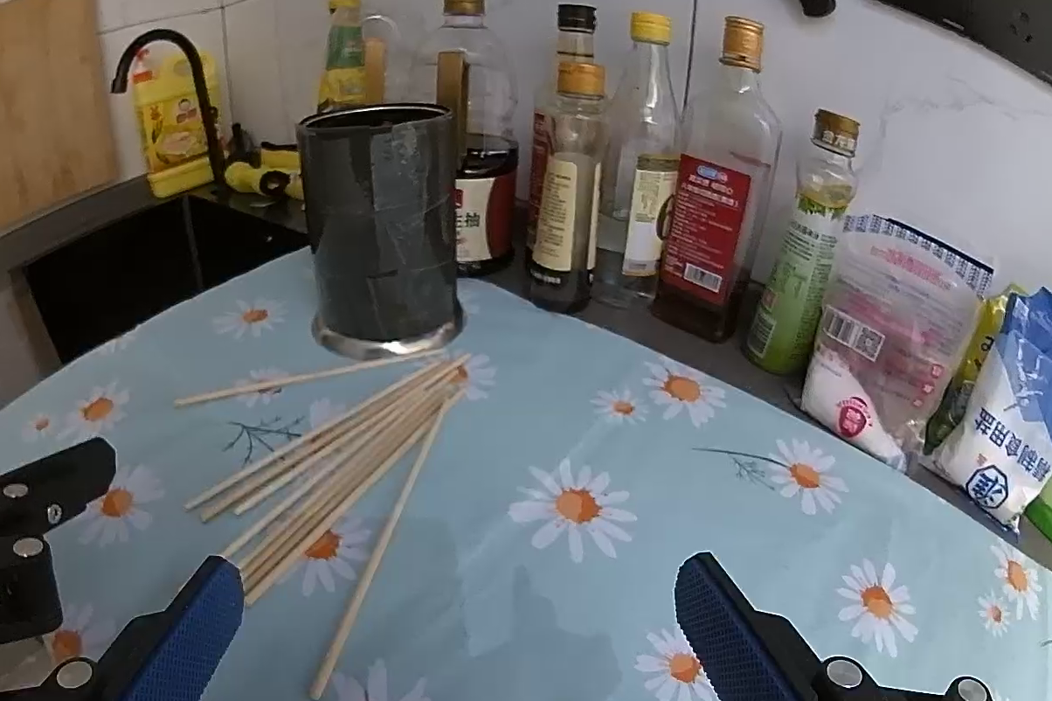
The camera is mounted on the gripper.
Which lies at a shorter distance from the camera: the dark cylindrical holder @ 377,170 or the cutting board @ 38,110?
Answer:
dark cylindrical holder
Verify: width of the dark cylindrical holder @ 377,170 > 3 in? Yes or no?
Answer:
Yes.
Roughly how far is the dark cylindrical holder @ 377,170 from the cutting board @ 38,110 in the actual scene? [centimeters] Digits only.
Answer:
69
